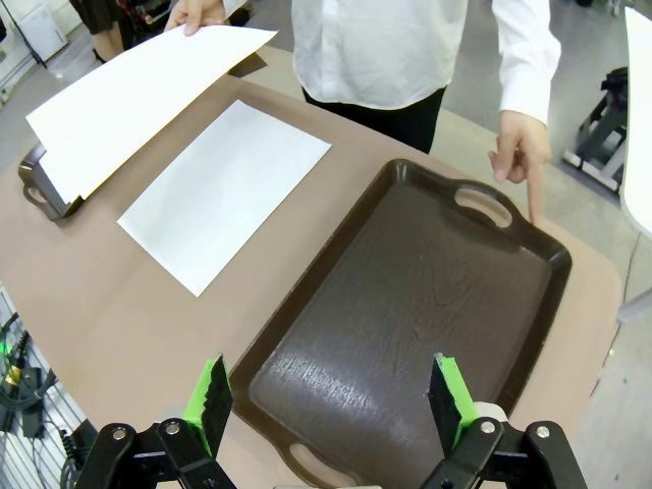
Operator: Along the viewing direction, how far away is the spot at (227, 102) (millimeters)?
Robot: 639mm.
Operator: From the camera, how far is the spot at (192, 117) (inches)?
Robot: 25.5in.
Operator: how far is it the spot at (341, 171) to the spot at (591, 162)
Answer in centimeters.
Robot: 139.5cm.
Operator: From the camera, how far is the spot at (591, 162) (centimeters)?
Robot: 125.7cm.
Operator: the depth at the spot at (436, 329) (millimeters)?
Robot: 397mm.
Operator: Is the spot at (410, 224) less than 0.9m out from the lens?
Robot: Yes.
